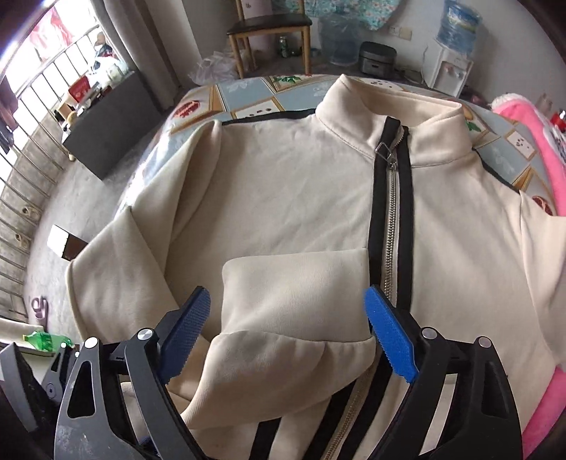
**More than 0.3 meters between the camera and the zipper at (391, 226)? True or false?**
false

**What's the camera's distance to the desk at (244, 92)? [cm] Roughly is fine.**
32 centimeters

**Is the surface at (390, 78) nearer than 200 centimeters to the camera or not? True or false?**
true

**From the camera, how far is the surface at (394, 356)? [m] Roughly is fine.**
0.07 meters

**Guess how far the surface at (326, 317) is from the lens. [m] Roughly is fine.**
0.14 meters

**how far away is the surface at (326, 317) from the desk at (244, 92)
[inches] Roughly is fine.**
15 inches

